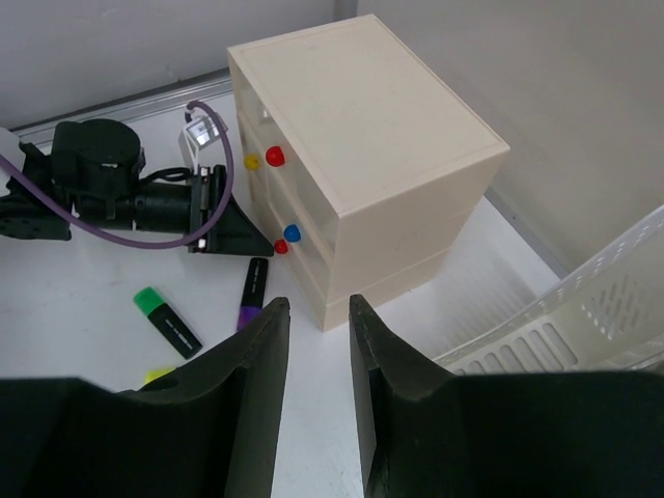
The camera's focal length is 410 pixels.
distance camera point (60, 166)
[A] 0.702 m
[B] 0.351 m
B
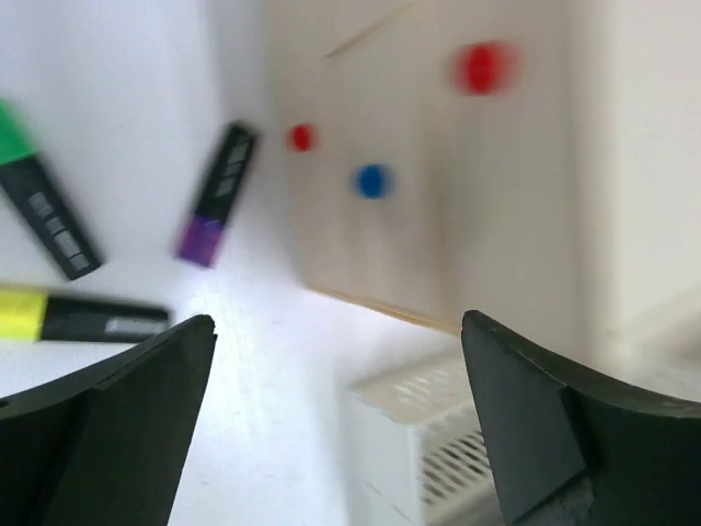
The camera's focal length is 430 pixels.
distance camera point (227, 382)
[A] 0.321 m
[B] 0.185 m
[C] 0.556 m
A
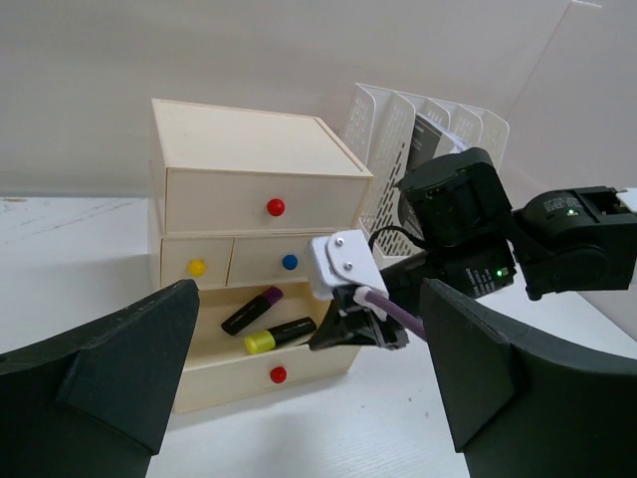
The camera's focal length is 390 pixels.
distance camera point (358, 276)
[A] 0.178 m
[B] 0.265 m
B
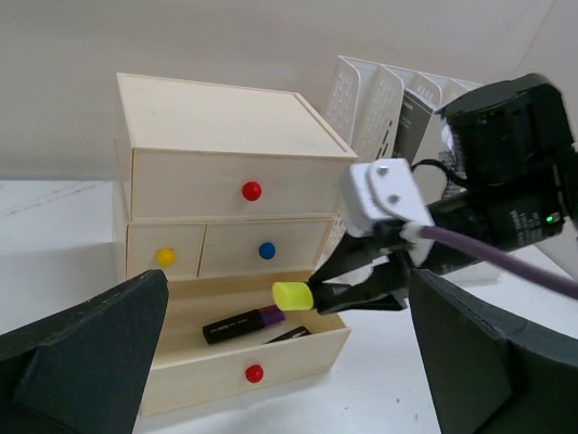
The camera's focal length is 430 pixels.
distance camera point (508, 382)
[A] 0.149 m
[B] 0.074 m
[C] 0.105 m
B
